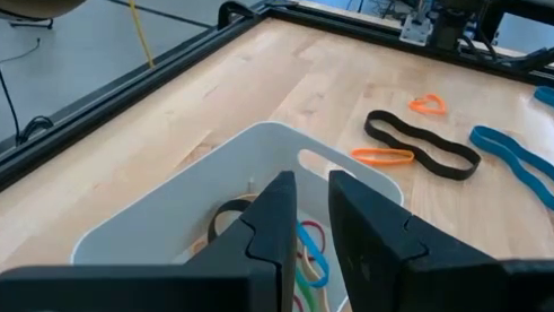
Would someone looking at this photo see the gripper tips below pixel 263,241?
No.
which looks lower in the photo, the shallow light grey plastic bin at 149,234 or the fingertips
In the photo, the shallow light grey plastic bin at 149,234 appears lower than the fingertips.
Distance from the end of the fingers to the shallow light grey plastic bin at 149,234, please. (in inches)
I estimate 7.2 in.
